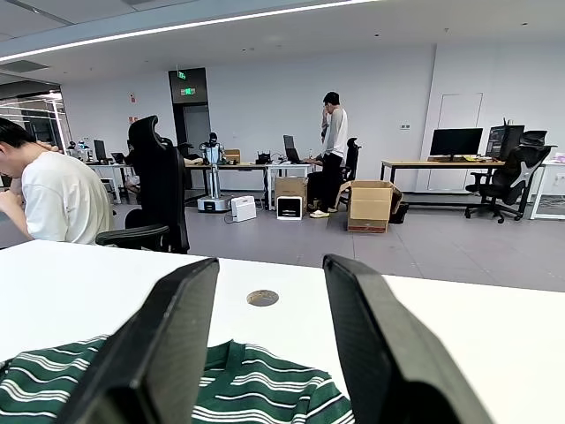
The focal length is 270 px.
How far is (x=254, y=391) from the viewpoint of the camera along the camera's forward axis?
0.840 feet

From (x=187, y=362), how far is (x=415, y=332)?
0.057 m

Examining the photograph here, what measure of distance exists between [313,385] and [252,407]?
2.40 inches

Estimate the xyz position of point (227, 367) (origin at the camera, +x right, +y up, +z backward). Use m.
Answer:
(-0.055, -0.141, -0.282)

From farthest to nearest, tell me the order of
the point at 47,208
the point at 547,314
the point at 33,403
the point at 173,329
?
the point at 47,208 > the point at 547,314 > the point at 33,403 > the point at 173,329

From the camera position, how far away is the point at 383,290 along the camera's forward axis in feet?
0.230

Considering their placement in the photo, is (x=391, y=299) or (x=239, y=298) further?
(x=239, y=298)

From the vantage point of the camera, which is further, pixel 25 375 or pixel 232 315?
pixel 232 315

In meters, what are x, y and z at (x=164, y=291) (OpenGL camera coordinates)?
(-0.030, -0.015, -0.071)

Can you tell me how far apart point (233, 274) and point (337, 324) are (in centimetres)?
43.8

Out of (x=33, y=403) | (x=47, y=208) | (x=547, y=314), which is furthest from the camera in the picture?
(x=47, y=208)

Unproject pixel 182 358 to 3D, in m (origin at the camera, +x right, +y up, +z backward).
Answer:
(-0.025, -0.032, -0.068)

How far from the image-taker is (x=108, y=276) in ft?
1.686

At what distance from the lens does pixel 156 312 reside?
0.213ft

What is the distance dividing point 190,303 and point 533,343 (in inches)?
16.54

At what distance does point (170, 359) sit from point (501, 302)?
488 mm

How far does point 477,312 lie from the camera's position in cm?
37.5

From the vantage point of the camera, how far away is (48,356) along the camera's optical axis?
30.4cm

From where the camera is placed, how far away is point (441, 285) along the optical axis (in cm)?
44.4

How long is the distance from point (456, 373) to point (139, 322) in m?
0.069

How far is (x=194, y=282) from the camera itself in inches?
3.09

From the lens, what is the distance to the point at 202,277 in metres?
0.085

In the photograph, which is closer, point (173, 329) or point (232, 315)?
point (173, 329)
